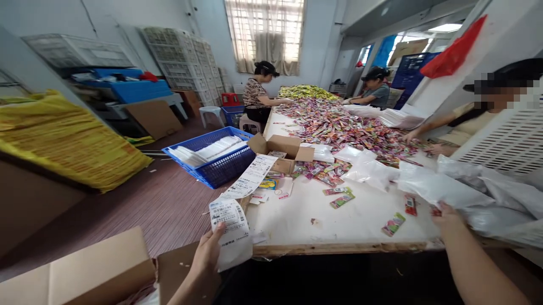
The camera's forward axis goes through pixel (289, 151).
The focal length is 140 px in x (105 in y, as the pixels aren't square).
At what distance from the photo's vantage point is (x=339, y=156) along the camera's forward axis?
727 mm

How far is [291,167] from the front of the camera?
59.7 cm

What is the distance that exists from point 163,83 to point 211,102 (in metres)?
1.34

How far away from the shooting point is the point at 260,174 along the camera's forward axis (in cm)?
48.9

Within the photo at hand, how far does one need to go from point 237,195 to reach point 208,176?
90.2 cm

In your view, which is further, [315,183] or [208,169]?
[208,169]

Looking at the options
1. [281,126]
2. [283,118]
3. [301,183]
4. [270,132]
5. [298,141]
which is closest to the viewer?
[301,183]

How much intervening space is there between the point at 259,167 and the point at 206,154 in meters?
1.06

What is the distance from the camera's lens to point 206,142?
4.617 ft

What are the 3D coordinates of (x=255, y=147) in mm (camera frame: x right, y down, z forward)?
(-150, -23, 593)

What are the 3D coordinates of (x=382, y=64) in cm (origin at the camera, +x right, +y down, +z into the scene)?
(221.5, -275.6, 320.9)

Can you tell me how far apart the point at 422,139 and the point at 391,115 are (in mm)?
384

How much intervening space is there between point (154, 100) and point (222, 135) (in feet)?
4.81

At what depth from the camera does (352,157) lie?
695 millimetres

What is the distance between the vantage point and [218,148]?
1352mm

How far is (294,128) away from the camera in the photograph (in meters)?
1.12

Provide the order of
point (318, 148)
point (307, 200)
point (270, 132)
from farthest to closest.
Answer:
point (270, 132), point (318, 148), point (307, 200)

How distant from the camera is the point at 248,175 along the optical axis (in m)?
0.48

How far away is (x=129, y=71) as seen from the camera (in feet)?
5.49

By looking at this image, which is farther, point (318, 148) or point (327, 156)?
point (318, 148)

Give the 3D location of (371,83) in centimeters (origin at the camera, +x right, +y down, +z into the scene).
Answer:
(108.9, -120.1, 179.5)

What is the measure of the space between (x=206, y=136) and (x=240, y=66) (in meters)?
3.86

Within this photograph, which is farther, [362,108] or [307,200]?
[362,108]
